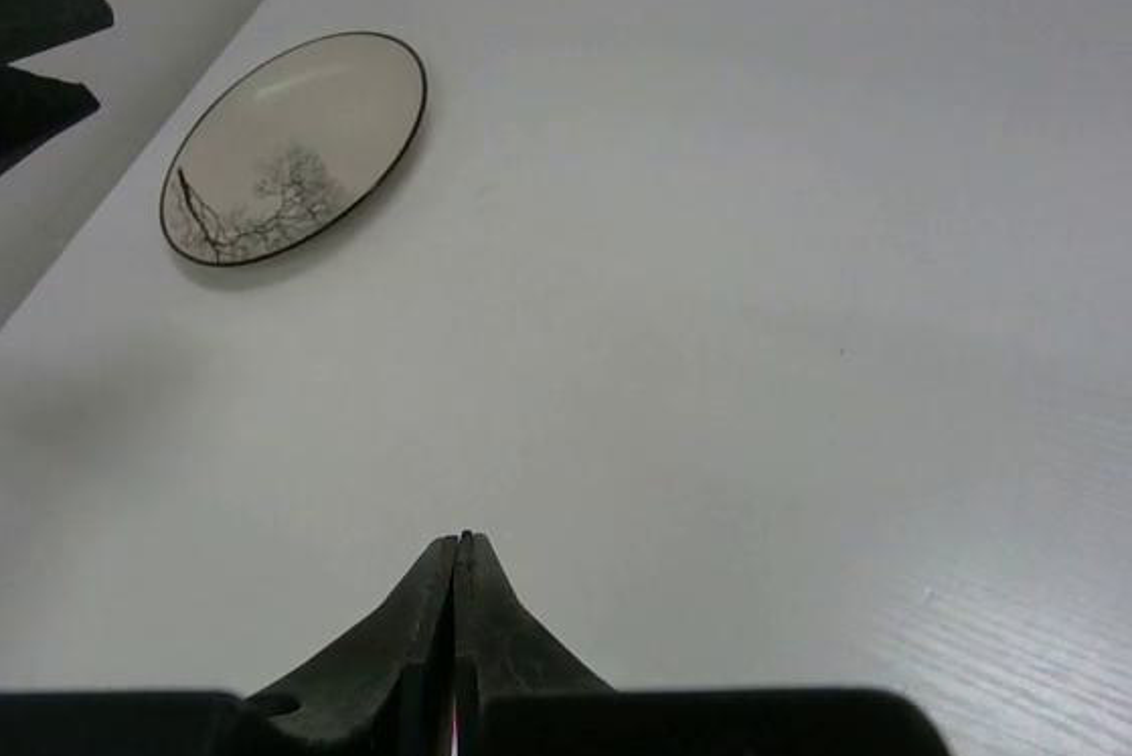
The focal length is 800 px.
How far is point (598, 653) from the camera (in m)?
0.33
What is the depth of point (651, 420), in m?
0.37
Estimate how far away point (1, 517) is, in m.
0.51
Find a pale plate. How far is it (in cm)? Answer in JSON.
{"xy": [296, 142], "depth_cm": 56.7}
